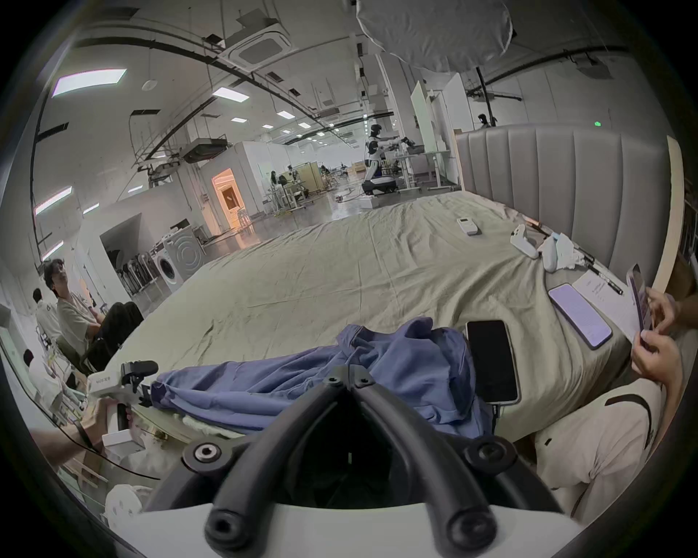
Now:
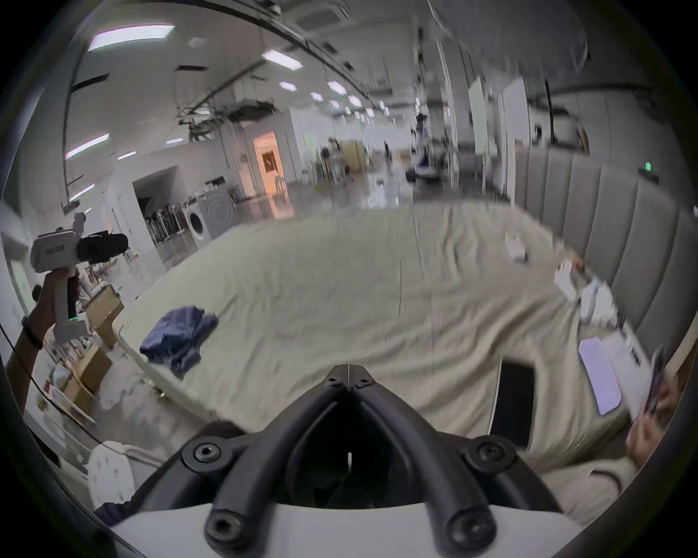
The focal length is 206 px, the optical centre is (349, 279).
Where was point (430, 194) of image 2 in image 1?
[388, 200]
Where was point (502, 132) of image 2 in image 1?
[447, 128]
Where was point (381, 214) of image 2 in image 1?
[338, 225]
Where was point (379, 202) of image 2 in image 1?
[341, 217]
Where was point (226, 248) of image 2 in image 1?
[198, 285]
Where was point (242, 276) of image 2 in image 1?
[216, 306]
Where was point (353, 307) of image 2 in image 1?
[318, 310]
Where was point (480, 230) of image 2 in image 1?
[432, 218]
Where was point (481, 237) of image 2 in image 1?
[433, 225]
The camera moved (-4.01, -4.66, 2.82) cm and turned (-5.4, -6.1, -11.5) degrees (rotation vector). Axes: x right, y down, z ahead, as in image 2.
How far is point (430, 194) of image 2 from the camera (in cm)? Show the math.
Match in image 1: (388, 200)
Lens distortion: too large to triangulate
Depth by eye ≈ 330.3 cm
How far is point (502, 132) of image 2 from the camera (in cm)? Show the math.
Match in image 1: (447, 128)
Lens distortion: too large to triangulate
Depth by eye ≈ 215.7 cm
